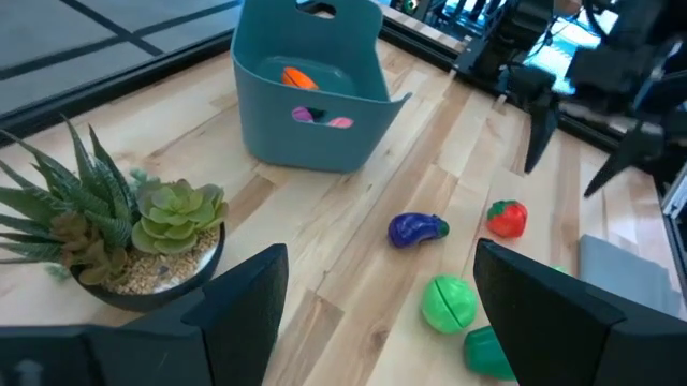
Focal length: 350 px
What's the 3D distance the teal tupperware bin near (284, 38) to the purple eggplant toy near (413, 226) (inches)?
14.3 inches

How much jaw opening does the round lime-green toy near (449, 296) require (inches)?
1.8 inches

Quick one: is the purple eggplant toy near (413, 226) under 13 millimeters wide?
no

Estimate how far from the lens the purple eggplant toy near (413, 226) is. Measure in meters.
0.364 meters

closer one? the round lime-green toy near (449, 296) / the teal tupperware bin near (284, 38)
the round lime-green toy

